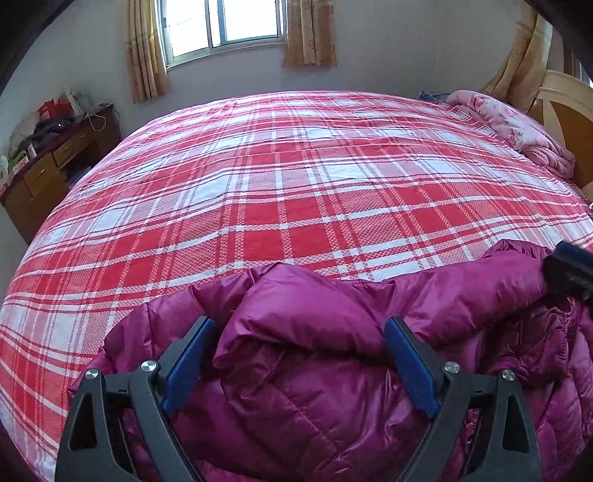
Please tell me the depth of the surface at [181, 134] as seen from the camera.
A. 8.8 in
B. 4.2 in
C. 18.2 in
C
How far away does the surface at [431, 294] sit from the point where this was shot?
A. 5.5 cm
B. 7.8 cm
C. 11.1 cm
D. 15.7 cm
C
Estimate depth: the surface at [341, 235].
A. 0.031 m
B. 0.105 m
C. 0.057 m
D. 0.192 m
D
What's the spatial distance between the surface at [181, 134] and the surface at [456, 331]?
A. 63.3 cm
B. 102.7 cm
A
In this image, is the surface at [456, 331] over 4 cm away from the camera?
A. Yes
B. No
A
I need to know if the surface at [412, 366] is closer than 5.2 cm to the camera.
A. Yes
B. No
B
